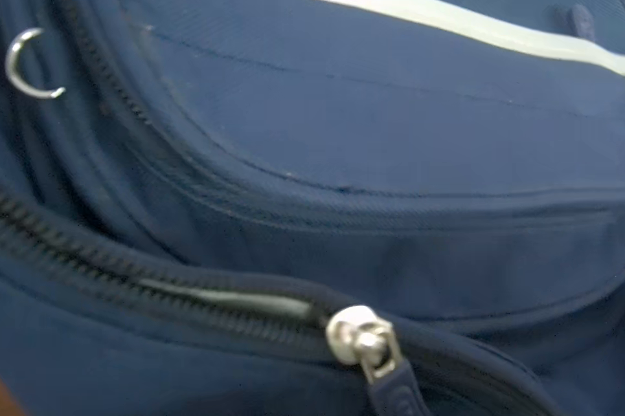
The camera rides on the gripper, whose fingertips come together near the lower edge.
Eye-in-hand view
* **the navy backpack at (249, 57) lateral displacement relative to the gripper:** left by 2.1 cm
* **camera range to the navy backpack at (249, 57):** 9.8 cm
